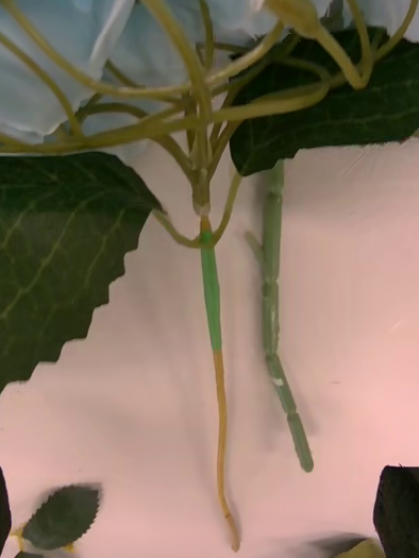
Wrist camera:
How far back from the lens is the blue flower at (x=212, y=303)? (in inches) 6.3 inches
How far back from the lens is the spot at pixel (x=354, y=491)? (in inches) 8.8 inches
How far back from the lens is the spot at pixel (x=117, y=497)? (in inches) 8.2 inches
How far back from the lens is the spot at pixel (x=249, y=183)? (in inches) 5.5 inches
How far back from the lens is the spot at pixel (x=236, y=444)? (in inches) 7.8 inches
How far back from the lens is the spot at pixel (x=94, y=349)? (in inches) 6.5 inches
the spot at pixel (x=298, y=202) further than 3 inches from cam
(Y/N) Y
